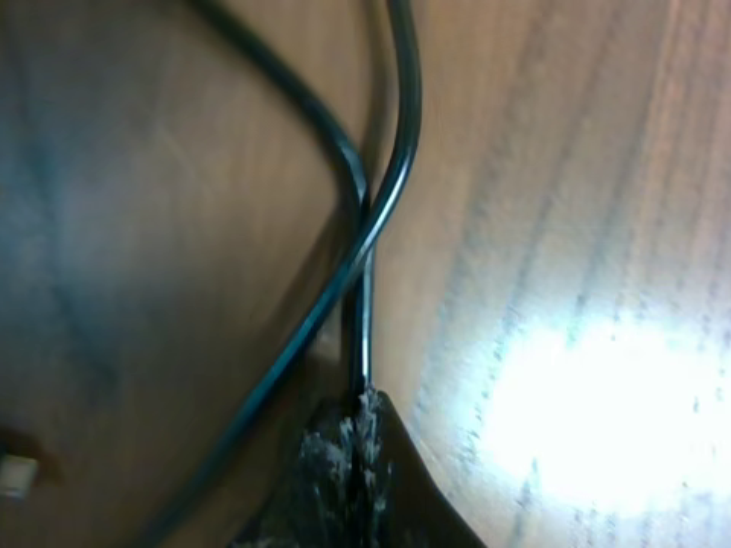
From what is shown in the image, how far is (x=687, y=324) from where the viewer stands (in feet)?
0.342

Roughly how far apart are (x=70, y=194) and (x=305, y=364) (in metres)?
0.056

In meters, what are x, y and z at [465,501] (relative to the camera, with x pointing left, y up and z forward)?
(-0.020, -0.047, 0.103)

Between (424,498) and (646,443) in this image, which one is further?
(646,443)

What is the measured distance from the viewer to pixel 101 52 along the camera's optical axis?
91 millimetres

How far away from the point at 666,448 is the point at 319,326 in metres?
0.077

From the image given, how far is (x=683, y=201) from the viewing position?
4.05 inches

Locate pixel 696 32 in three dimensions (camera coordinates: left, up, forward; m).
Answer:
(-0.066, 0.048, 0.101)

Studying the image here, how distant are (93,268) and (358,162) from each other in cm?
5.6

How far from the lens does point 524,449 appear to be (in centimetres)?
10.3

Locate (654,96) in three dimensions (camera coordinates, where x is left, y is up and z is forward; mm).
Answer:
(-58, 36, 101)

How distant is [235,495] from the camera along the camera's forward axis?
3.87 inches

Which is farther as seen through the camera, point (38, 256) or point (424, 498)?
point (38, 256)

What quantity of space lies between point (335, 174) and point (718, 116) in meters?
0.078

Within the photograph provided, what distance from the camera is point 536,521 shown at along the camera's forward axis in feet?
0.341

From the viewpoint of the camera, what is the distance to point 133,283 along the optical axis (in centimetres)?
9.4

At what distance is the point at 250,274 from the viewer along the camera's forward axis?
0.096 m

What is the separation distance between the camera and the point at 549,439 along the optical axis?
10.3cm

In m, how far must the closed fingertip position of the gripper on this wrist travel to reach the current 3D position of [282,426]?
0.013

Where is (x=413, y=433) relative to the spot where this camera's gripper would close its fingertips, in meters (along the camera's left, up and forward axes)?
(-0.014, 0.002, 0.006)

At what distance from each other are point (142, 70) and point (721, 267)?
0.122m

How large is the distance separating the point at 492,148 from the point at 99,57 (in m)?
0.078

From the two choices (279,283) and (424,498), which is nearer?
(424,498)

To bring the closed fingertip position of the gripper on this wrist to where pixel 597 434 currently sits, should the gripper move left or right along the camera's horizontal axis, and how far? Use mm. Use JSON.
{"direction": "right", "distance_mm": 53}
